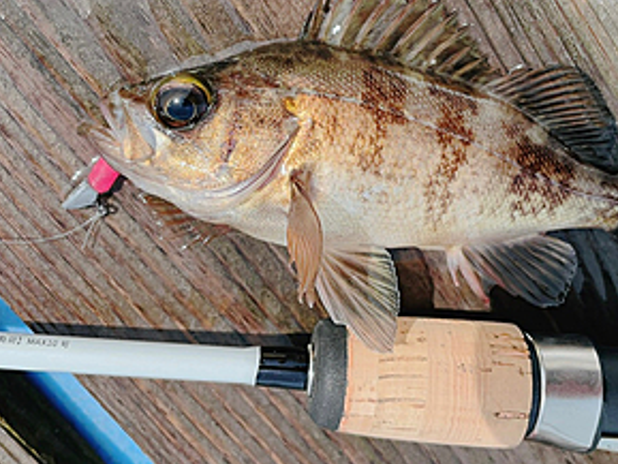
**Question:** distance from camera to the silver metal ring at pixel (567, 394)? Measure in millimeters.
**Answer:** 175 mm

**Question:** the camera and the cork rod handle less than 410 mm apart?
**Answer:** yes

**Question:** Estimate how far from the lens the fish is. Measure in millimeters.
**Answer:** 171 mm

**Question:** How far would I have to move to get from the fish at pixel (400, 159) to the silver metal ring at pixel (567, 394) in a straight line? Measure in millimeters.
**Answer:** 67 mm

**Question:** Between the spot at (507, 45) and the cork rod handle at pixel (426, 383), how far is it? Measure in millimeters.
**Answer:** 88 mm

